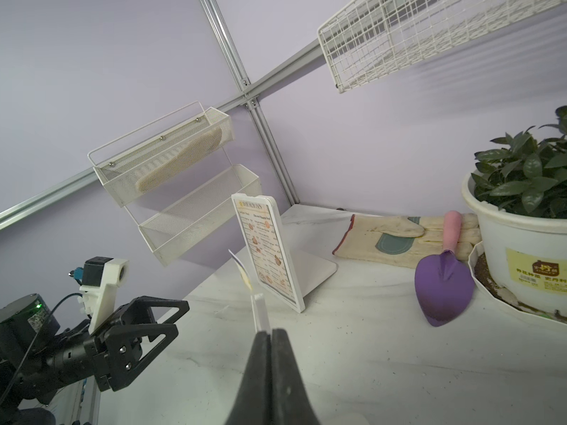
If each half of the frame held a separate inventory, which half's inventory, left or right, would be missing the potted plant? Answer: left
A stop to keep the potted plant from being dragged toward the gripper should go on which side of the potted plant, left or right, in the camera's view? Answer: left
